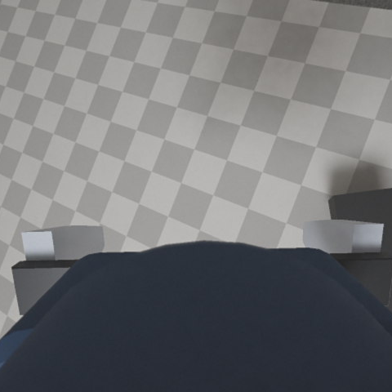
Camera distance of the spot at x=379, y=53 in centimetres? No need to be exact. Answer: It's 27 centimetres away.
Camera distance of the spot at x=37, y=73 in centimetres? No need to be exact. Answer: It's 42 centimetres away.
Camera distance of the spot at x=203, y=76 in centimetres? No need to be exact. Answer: It's 33 centimetres away.
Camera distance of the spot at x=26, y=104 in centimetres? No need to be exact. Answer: It's 42 centimetres away.
